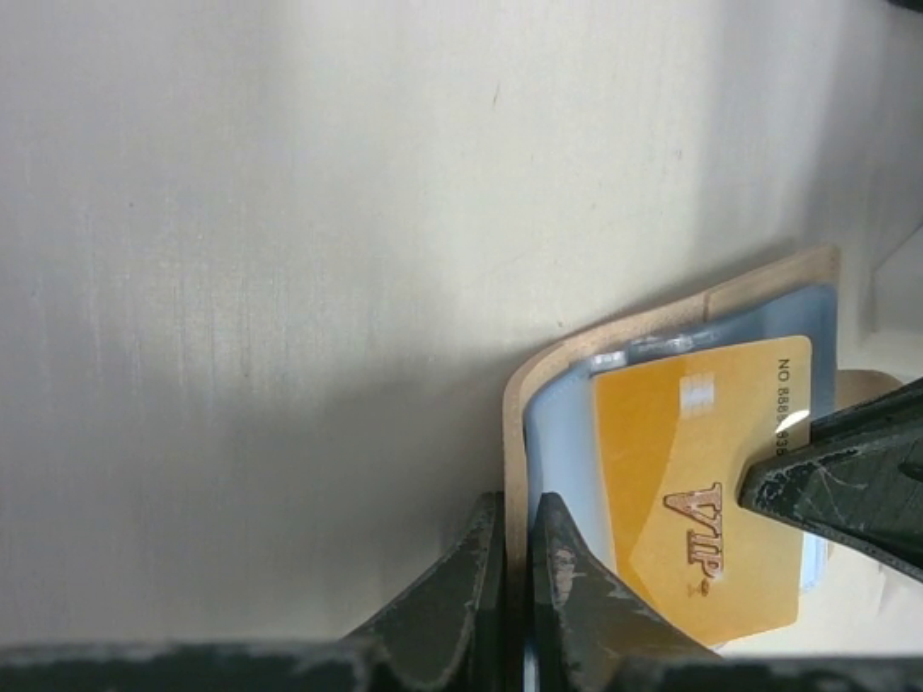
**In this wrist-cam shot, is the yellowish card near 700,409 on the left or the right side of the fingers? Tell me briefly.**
Right for the yellowish card near 700,409.

